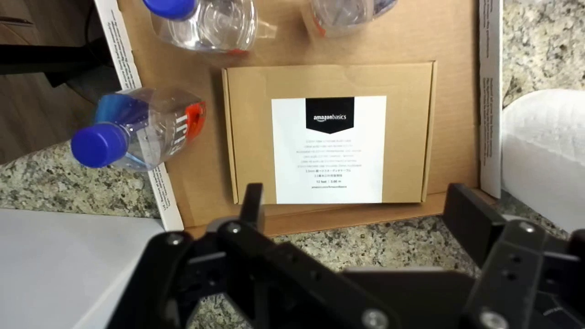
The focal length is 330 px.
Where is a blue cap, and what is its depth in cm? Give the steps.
Pixel: (100, 140)
Opposite edges: (93, 125), (106, 165)
Size in pixels = sqrt((106 - 93)^2 + (165 - 125)^2) = 42 px
Actual size ≈ 2.9 cm
Depth = focal length * actual size / size in pixels = 330 * 2.9 / 42 = 22.8 cm
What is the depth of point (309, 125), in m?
0.387
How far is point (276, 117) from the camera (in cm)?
38.6
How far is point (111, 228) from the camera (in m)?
0.424
